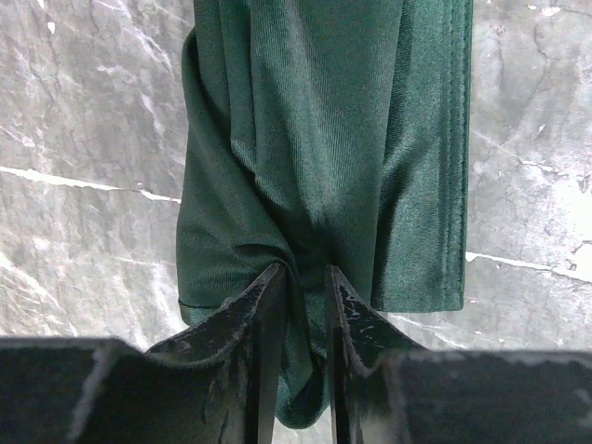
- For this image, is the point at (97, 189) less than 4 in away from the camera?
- No.
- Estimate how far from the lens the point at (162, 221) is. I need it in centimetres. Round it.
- 19 cm.
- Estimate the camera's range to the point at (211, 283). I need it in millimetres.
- 171 mm.
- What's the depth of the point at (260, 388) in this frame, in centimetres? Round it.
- 10 cm.
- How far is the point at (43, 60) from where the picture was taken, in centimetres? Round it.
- 19 cm.
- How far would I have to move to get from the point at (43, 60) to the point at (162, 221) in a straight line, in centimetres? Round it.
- 9 cm.
